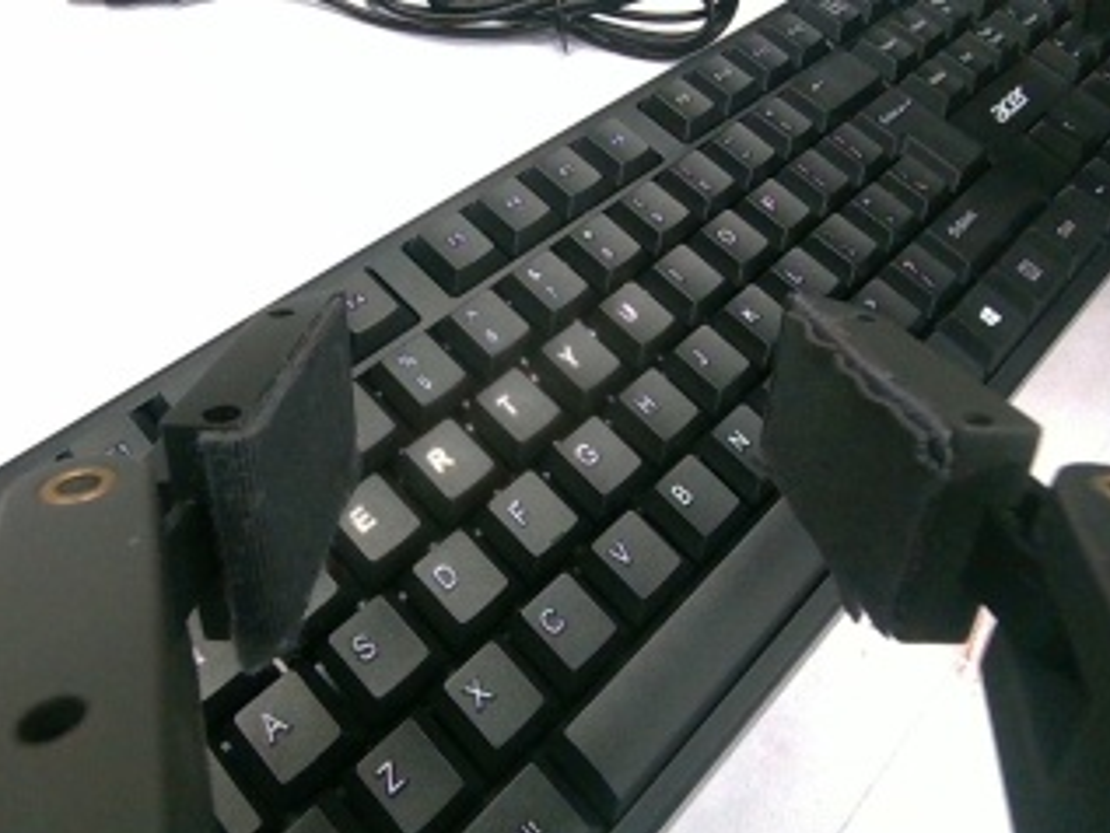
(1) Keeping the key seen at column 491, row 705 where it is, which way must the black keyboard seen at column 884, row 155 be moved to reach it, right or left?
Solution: left
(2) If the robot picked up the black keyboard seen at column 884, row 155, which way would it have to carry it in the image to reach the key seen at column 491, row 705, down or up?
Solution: down
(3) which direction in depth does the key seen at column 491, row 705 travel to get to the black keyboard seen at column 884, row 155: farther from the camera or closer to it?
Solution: farther
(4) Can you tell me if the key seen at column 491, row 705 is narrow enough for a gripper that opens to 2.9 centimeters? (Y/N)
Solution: Y.
